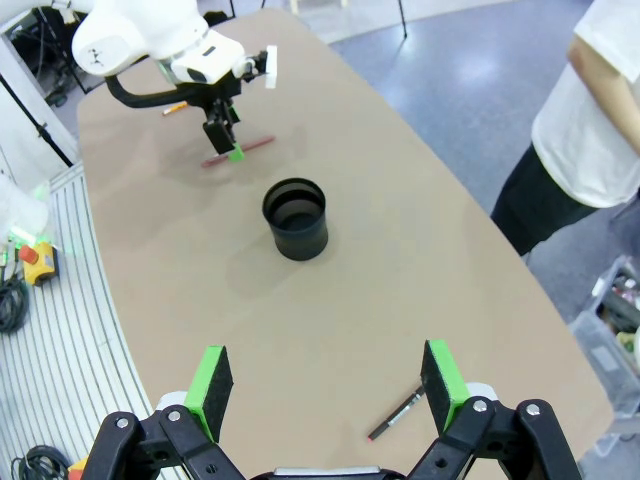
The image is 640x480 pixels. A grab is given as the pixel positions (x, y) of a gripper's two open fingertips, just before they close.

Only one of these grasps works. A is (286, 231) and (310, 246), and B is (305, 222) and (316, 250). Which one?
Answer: B

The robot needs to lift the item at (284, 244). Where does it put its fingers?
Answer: [[267, 235], [330, 233]]

